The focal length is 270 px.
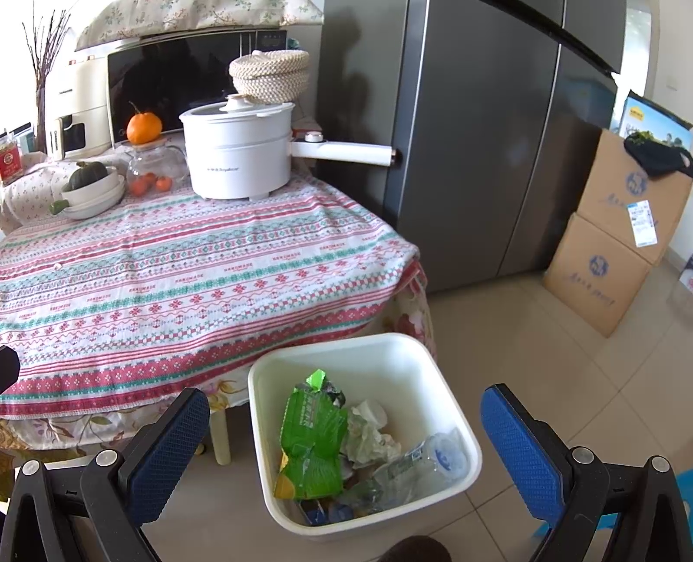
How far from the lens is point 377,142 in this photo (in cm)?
63.7

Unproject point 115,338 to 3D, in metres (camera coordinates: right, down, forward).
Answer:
(-0.266, 0.065, 0.271)

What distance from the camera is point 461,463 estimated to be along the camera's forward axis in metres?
0.264

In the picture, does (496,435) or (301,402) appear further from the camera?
(301,402)

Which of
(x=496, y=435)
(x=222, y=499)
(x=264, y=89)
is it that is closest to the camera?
(x=496, y=435)

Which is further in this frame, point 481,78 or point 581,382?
point 581,382

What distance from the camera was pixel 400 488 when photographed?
1.024 ft

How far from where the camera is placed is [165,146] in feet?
1.783

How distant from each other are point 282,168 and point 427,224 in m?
0.341

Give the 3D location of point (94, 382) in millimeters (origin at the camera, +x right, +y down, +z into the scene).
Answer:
(-272, 108, 230)

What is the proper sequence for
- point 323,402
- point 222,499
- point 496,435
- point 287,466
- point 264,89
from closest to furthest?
point 496,435 → point 287,466 → point 323,402 → point 222,499 → point 264,89

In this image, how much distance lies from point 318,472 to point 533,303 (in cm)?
90.9

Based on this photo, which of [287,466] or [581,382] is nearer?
[287,466]

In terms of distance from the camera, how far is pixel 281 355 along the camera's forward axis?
345 mm

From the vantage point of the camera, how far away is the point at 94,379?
0.758 feet

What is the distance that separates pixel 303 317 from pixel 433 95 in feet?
1.582

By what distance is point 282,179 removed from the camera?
23.45 inches

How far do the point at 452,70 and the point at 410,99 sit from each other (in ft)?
0.382

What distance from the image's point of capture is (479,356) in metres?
0.698

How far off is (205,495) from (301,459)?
0.960ft

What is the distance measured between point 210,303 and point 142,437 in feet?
0.958

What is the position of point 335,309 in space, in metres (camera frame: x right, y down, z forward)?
(-0.013, 0.034, 0.367)

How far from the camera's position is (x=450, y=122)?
21.38 inches
